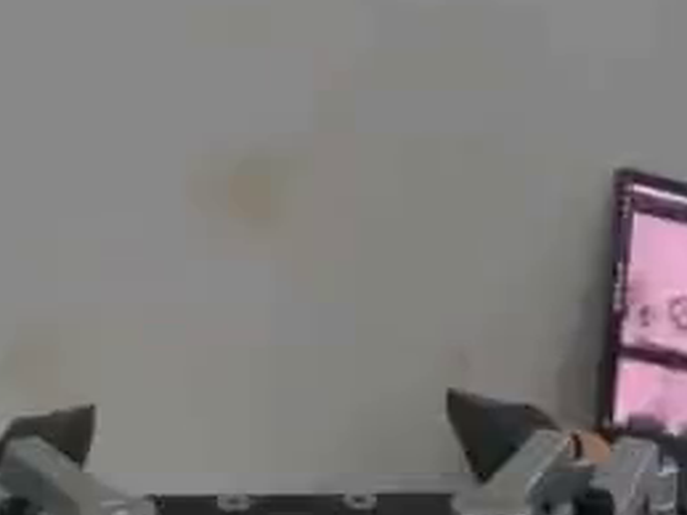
Operator: I need the actual distance from the surface at (643,250) to the surface at (157,380), not the on-screen one.
Robot: 17.2 inches
Operator: what is distance of the surface at (330,423) to the camera
Robot: 29.6 inches
Operator: How much distance lies between the surface at (330,423) and the surface at (133,54), point to point?
Robot: 13.8 inches
Operator: how far away is the surface at (157,380) from the camera in this shot
Robot: 28.0 inches
Operator: What's the z-distance of the surface at (643,250) from the camera?
Robot: 31.3 inches
Operator: Give me the depth of the surface at (133,54).
Robot: 26.8 inches
Operator: Tell me how far into the scene the surface at (163,67) sits, measured from the camera.
Robot: 27.1 inches
Operator: Estimate depth: the surface at (208,256).
Robot: 28.0 inches
